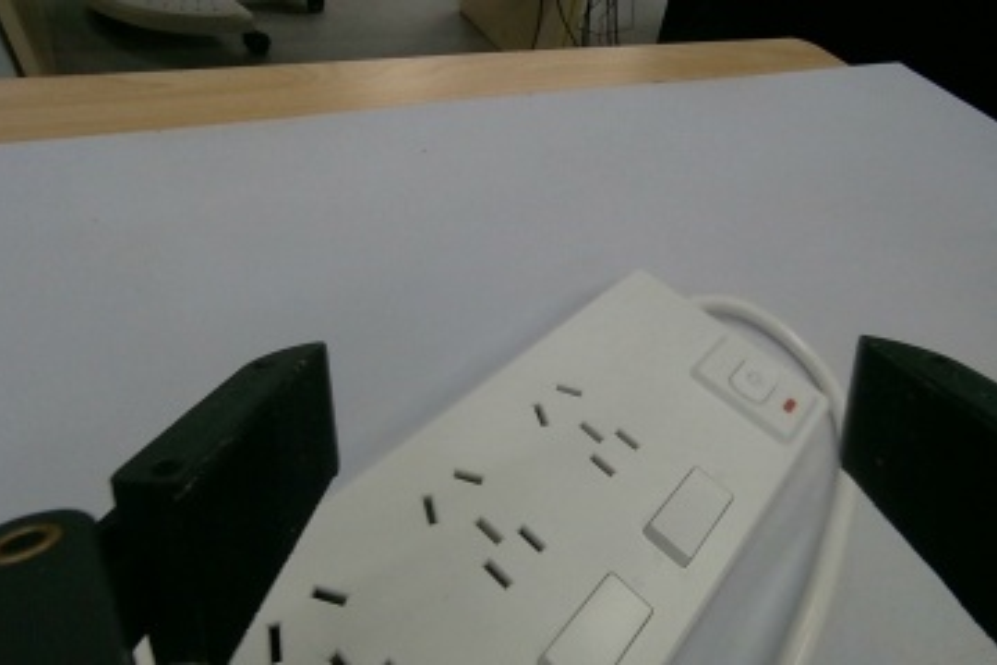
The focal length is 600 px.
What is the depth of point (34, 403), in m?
0.176
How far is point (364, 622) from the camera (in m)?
0.131
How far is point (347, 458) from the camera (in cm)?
18.3
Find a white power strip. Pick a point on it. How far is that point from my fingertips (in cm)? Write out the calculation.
Where the fingertips would meet: at (581, 367), depth ≈ 11.2 cm
White power strip: at (533, 541), depth ≈ 15.1 cm
Forward = object depth - fingertip depth = 15.1 - 11.2 = 3.9 cm
Right of the fingertips ≈ -0.8 cm
Down from the fingertips ≈ 4.6 cm
Distance = √(forward² + right² + down²) = √(3.9² + (-0.8)² + 4.6²) = 6.1 cm
